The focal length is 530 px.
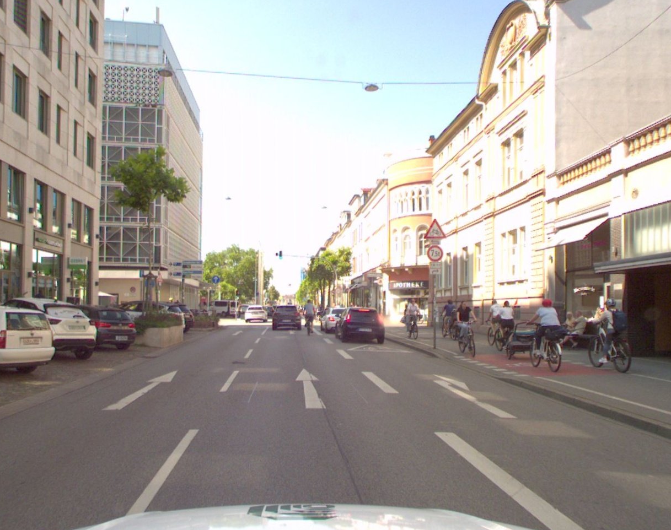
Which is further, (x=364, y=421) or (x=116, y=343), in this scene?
(x=116, y=343)

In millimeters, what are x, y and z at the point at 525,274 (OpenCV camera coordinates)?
(8019, 463, 24035)

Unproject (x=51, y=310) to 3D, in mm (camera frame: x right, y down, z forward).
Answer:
(-7473, 1168, 13269)

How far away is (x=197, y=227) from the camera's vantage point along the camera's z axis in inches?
2998

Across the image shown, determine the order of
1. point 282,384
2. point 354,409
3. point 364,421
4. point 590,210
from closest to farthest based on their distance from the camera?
point 364,421, point 354,409, point 282,384, point 590,210

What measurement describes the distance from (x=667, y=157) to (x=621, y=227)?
238 centimetres

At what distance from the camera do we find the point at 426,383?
11.0m

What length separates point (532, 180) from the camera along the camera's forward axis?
2342cm

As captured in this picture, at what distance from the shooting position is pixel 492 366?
14475 mm

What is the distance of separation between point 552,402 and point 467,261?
22409mm

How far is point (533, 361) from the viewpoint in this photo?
14243 millimetres

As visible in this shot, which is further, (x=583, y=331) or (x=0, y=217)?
(x=0, y=217)

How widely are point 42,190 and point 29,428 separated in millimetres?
25987

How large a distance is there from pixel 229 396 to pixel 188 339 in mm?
15867

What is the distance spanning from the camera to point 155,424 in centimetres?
657

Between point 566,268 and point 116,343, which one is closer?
point 116,343

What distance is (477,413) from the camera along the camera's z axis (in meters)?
7.97

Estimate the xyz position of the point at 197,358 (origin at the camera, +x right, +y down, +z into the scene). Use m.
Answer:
(-4.14, 2.73, 15.35)

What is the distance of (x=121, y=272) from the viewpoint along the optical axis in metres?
50.6

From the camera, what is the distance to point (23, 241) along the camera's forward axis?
25891 millimetres

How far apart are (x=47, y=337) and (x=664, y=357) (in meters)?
16.5

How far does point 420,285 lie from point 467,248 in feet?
61.0

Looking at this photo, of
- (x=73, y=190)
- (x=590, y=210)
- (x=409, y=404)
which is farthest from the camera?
(x=73, y=190)
